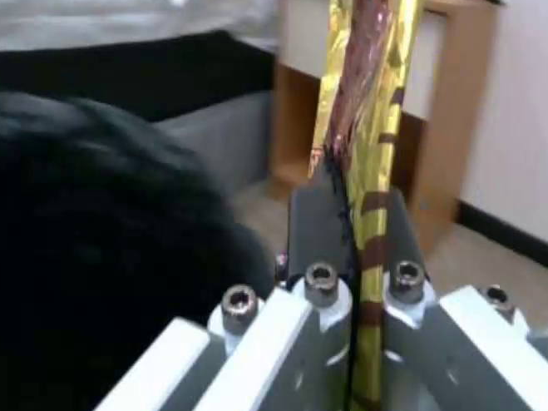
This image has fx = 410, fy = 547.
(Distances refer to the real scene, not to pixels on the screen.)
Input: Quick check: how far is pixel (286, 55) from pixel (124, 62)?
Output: Close to 14 in.
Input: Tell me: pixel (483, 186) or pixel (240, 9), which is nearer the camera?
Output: pixel (240, 9)
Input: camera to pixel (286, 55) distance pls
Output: Close to 37 in.
